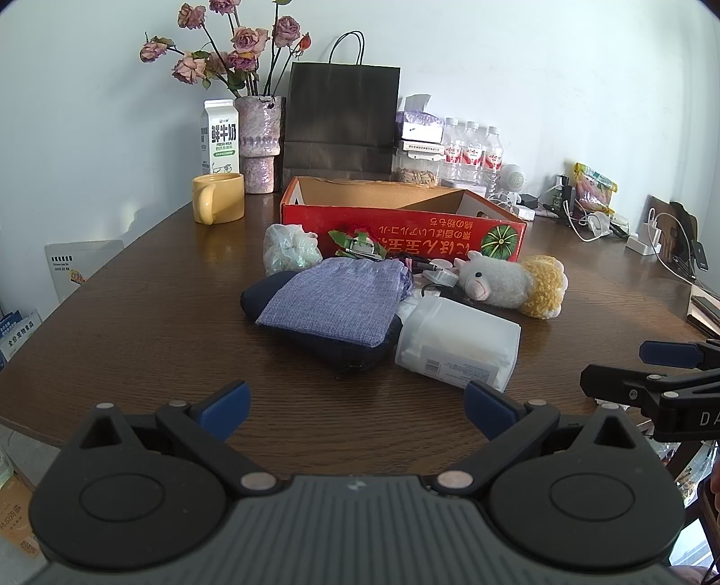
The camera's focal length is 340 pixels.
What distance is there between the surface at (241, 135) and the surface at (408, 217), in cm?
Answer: My estimate is 51.0 cm.
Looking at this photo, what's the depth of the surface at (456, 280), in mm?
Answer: The surface at (456, 280) sits about 356 mm away.
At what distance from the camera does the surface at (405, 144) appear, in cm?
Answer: Approximately 68.1 cm.
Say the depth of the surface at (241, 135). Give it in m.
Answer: Estimated at 0.672 m.
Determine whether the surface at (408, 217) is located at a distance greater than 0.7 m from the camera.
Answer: No
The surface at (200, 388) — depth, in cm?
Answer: Estimated at 21.3 cm.
